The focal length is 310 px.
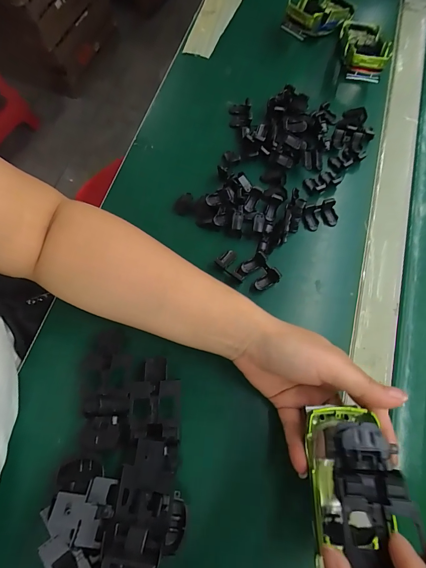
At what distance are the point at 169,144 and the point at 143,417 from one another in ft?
1.551

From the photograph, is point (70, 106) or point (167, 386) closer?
point (167, 386)

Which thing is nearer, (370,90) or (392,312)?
(392,312)

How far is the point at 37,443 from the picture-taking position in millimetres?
269

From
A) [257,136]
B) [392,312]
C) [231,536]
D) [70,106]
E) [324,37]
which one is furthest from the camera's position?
[70,106]

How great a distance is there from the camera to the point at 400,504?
181 mm

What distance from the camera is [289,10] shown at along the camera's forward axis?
403 mm

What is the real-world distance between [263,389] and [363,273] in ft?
0.539

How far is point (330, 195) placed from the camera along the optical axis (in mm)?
360

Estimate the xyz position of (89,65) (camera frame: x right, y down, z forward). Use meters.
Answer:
(-0.549, -0.968, 1.365)

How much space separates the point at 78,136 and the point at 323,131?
145.9 cm

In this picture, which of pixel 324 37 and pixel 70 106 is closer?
pixel 324 37

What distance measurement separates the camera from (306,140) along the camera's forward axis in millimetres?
369

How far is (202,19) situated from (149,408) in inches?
20.86

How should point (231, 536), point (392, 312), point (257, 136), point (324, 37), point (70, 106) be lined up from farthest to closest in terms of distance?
point (70, 106)
point (324, 37)
point (257, 136)
point (392, 312)
point (231, 536)

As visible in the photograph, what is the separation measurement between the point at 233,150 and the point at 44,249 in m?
0.247

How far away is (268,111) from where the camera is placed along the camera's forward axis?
0.386 m

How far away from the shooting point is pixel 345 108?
1.368ft

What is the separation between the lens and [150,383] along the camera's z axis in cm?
27.5

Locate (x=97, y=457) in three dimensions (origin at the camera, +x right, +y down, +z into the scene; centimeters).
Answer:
(-9.5, 14.4, 25.5)

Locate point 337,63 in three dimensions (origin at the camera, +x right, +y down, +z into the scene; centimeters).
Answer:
(16.9, -29.9, 41.7)

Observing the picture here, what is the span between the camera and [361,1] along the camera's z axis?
0.548m

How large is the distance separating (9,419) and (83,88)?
154.8cm
